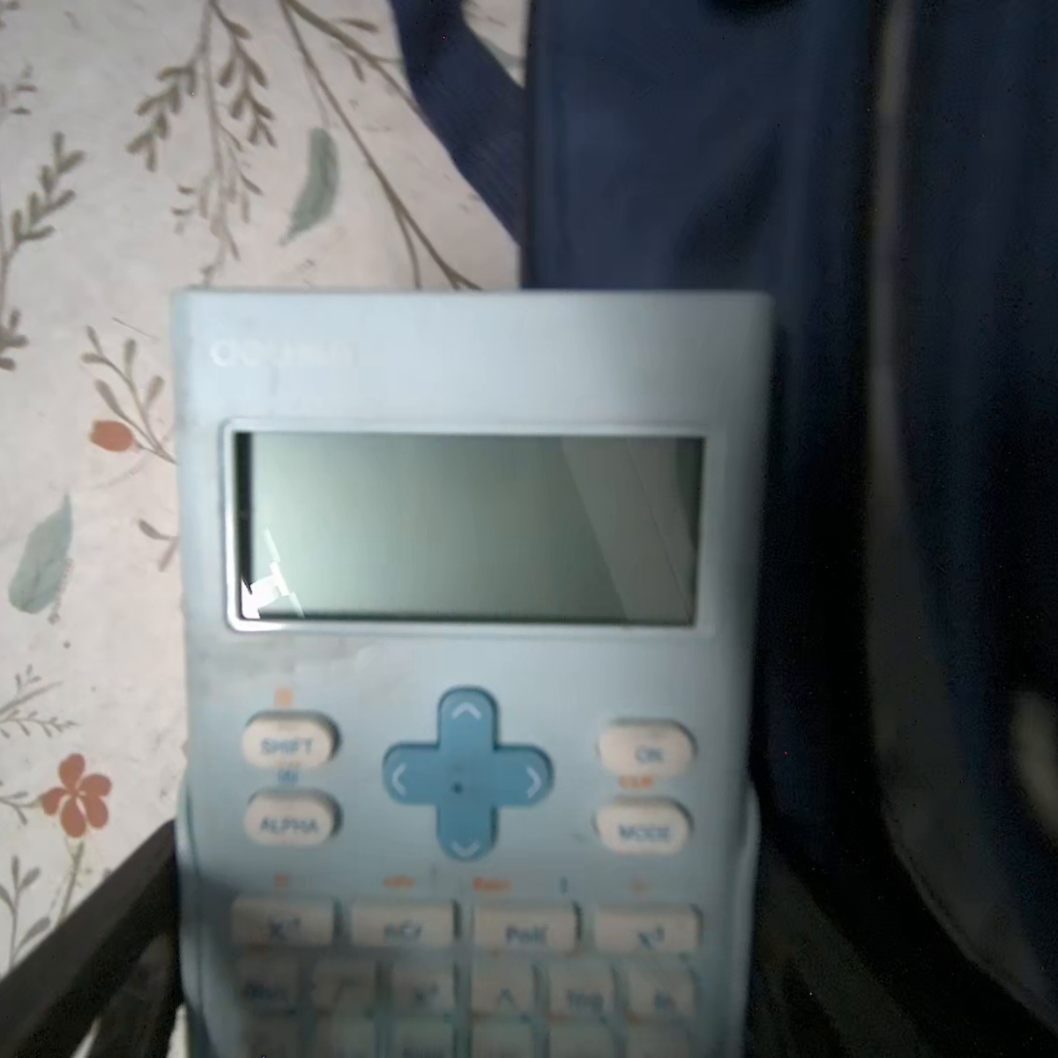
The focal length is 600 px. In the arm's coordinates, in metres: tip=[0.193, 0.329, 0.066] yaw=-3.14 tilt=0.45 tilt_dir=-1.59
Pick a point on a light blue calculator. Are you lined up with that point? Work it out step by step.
Light blue calculator: at (470, 384)
Where the gripper would land: (463, 853)
Error right in the picture ≈ 0.001 m
Error up in the picture ≈ 0.066 m
Picture right, in the arm's axes = (cos(yaw), sin(yaw)) = (cos(-3.14), sin(-3.14)) = (-1.000, -0.002)
Picture up, in the arm's axes = (-sin(yaw), cos(yaw)) = (0.002, -1.000)
Move = error right * picture right + error up * picture up = 0.001 * (-1.000, -0.002) + 0.066 * (0.002, -1.000) = (-0.001, -0.066) m
New position = tip + move = (0.193, 0.329) + (-0.001, -0.066) = (0.192, 0.263) m
Length of the move = sqrt((-0.001)^2 + (-0.066)^2) = 0.066 m
Lined up (within 0.02 m)? 0.066 >= 0.02, so no
